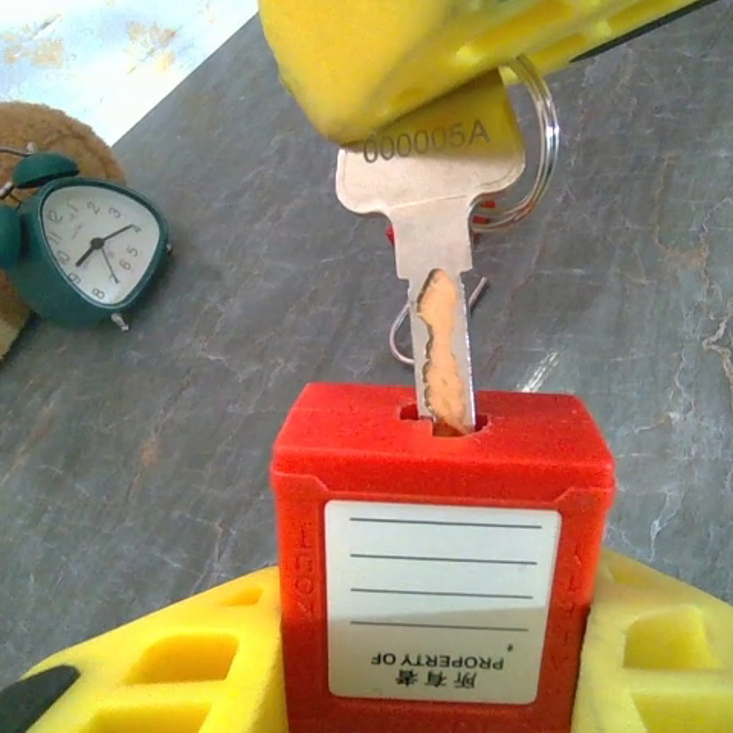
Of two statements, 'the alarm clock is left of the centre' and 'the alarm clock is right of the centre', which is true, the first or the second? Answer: the first
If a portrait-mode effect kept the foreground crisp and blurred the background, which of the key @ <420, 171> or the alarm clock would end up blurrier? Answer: the alarm clock
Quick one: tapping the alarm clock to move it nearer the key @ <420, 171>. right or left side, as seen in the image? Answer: left
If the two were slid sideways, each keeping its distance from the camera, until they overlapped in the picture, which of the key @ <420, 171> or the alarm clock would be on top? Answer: the key
